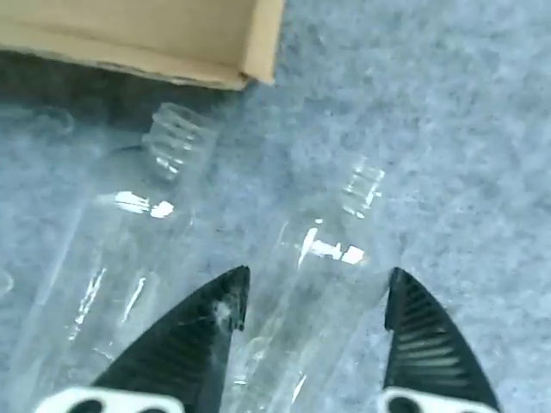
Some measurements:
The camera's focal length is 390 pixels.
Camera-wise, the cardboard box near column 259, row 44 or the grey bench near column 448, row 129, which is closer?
the cardboard box
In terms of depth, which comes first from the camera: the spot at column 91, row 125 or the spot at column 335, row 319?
the spot at column 91, row 125
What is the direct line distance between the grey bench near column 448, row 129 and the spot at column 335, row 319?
around 8.1 cm
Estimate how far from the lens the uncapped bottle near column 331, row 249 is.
around 14.2 cm
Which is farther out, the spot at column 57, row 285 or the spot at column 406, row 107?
the spot at column 57, row 285
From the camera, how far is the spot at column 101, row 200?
around 13.7 cm
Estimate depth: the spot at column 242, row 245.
around 14.2 cm
